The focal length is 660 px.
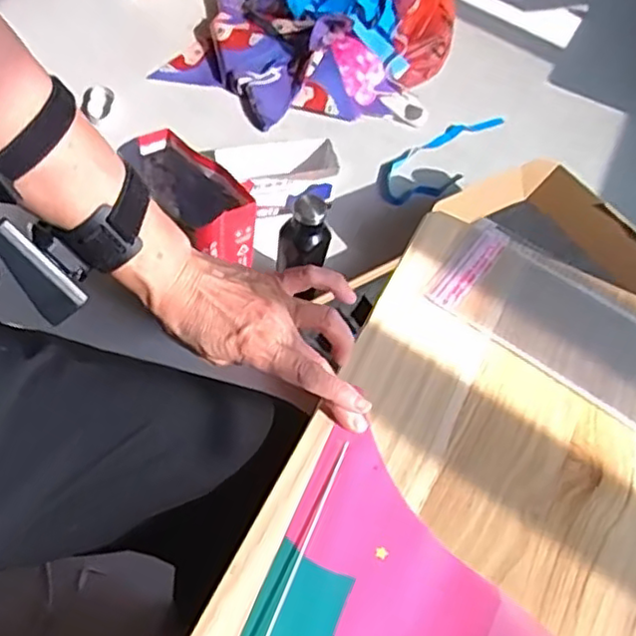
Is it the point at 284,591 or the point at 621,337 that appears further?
the point at 621,337

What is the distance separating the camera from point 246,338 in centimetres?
42.2

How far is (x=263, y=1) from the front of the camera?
1.484 m

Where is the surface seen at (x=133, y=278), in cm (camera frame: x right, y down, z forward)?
(-11.7, -2.3, 40.6)

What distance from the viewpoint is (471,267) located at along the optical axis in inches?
21.42

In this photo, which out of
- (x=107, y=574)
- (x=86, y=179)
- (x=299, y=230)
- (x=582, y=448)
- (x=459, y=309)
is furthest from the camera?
(x=299, y=230)

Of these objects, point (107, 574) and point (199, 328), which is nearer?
point (199, 328)

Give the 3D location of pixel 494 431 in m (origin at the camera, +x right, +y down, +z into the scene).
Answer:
(0.121, 0.081, 0.466)

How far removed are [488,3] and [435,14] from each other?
0.245 m

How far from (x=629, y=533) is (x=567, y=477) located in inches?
1.92

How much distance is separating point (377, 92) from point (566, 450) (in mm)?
1088

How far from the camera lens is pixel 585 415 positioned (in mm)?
480

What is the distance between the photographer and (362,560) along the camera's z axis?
398 mm

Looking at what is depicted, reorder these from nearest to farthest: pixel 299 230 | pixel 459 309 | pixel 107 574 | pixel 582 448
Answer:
pixel 582 448 < pixel 459 309 < pixel 107 574 < pixel 299 230

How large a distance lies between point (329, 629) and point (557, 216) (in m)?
0.960

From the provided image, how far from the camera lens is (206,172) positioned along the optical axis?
35.39 inches

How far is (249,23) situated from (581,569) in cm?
132.4

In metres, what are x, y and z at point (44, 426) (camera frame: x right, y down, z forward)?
(-0.181, 0.072, 0.414)

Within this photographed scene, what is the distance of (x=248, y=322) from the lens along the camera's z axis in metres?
0.424

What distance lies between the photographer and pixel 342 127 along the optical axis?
53.92 inches

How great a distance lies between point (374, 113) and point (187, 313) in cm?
108.3

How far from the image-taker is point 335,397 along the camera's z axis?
42.4 cm

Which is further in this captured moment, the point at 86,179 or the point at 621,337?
the point at 621,337
